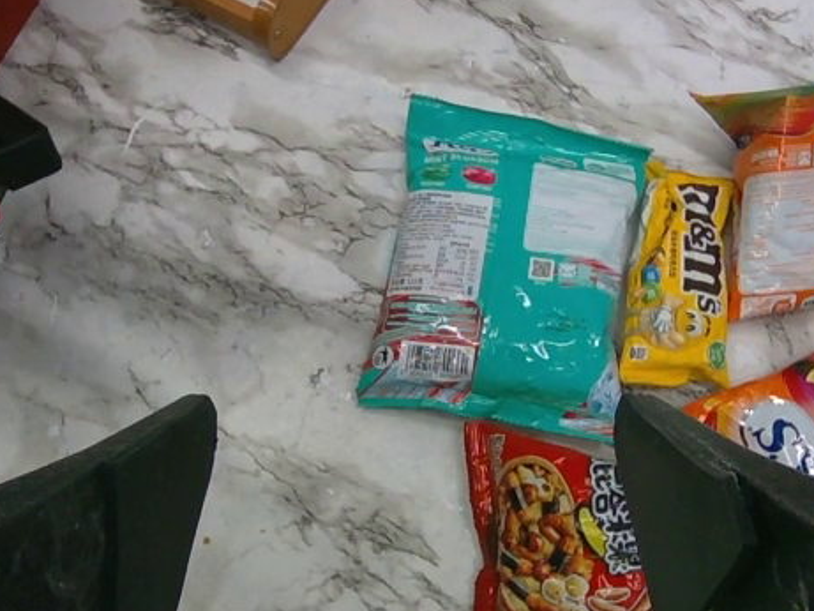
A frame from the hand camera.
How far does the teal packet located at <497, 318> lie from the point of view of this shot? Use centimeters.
33.6
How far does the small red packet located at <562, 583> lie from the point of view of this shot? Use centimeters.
29.4
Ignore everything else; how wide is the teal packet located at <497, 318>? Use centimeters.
11.6
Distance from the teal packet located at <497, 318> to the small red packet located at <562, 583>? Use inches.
4.8
